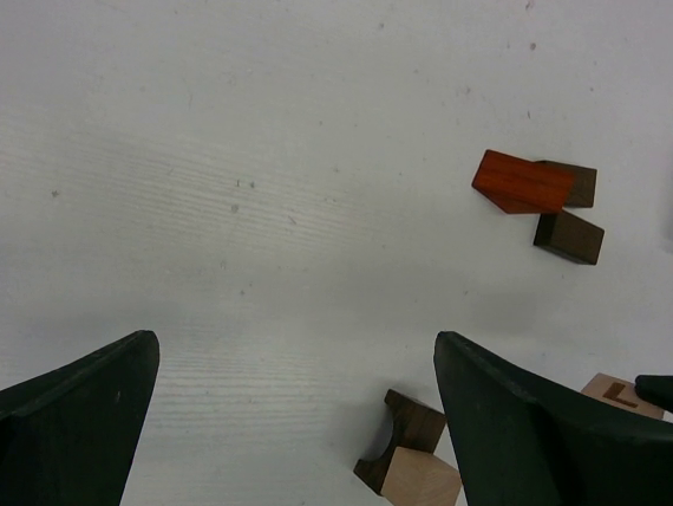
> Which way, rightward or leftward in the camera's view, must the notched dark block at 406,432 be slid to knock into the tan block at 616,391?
Rightward
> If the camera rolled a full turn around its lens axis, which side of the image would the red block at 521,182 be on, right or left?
Right
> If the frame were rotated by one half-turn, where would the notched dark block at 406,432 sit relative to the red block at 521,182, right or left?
Right
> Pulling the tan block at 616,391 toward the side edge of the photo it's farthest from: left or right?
Left
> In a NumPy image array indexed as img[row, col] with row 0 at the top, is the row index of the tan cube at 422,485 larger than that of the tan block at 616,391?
Yes
